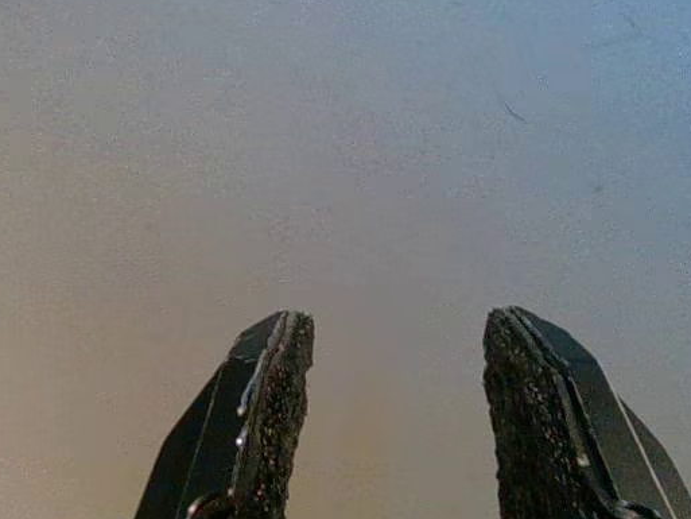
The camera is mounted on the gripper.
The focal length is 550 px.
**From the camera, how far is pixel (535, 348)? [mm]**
approx. 87 millimetres

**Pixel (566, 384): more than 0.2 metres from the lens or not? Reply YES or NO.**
NO

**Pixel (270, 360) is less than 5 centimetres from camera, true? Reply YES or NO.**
NO

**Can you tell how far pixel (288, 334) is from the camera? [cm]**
approx. 9.7 centimetres

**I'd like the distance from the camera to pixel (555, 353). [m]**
approx. 0.084 metres

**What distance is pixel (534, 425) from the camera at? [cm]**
approx. 8.2 centimetres

